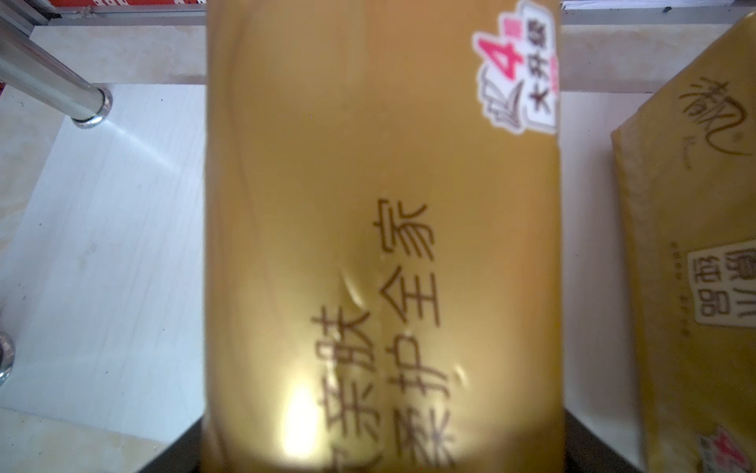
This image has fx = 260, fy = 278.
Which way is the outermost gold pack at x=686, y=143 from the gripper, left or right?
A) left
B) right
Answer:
B
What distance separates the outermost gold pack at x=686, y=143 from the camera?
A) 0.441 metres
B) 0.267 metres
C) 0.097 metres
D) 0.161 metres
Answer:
C
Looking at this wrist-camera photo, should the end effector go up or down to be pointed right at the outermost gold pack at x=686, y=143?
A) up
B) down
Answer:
A
